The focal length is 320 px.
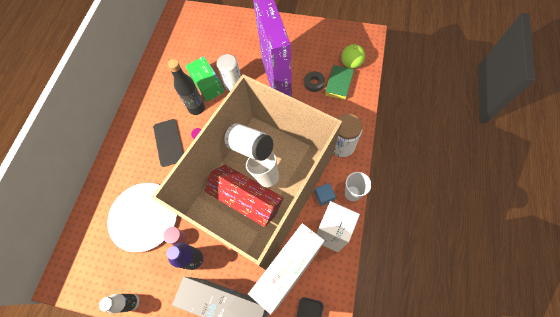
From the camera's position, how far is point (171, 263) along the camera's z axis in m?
0.799

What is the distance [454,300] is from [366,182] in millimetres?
1205

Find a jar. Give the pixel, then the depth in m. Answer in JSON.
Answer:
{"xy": [249, 142], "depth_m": 0.843}

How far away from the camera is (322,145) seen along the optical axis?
0.980 meters

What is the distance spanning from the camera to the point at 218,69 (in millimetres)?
1020

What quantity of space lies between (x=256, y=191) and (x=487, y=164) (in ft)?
5.471

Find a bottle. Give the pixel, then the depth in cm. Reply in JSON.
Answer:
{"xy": [185, 256], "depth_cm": 79.5}

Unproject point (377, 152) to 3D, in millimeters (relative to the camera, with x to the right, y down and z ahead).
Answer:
(600, -35, 1991)

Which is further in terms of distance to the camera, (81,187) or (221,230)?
(81,187)

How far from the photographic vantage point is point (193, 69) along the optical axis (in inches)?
42.61

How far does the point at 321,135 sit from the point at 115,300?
67.4cm

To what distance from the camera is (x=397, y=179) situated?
1.922 m

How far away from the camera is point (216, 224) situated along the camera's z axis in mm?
948

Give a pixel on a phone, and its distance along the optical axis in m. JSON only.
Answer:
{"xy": [168, 142], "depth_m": 1.051}

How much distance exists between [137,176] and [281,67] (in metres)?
0.565

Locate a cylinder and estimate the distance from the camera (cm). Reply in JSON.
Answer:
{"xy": [174, 236], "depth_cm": 88.3}

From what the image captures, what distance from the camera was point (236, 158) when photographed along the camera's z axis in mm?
1024

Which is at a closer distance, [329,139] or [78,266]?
[329,139]

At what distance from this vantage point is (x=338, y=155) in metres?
1.001

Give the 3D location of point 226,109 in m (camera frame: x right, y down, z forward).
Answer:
(-0.146, -0.132, 0.876)

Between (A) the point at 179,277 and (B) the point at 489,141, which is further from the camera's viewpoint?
(B) the point at 489,141
